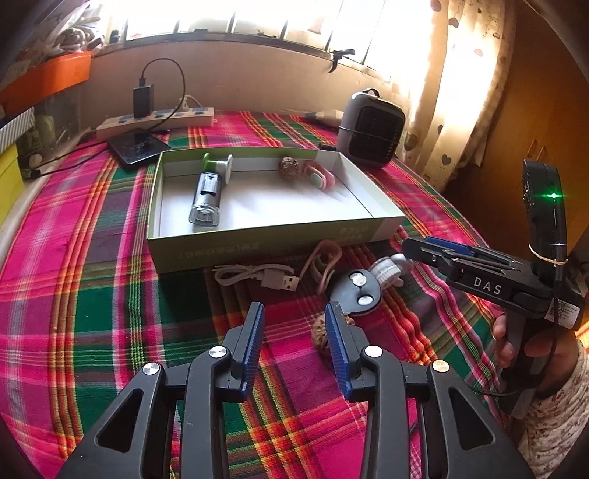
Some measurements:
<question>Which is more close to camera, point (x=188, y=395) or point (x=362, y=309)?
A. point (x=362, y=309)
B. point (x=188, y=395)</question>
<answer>B. point (x=188, y=395)</answer>
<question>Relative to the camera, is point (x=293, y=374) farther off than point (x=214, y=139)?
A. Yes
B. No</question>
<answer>B. No</answer>
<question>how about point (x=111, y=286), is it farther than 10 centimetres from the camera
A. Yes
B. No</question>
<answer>A. Yes</answer>
